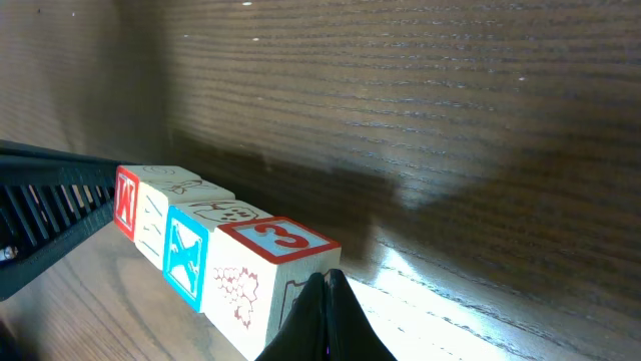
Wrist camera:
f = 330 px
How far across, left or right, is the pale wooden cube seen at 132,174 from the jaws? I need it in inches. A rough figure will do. 3 inches to the left.
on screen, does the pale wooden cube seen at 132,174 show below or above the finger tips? Above.
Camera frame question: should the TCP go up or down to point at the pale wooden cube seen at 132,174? Up.
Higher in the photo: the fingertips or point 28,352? The fingertips.
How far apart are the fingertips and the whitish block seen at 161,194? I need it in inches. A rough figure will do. 3 inches.
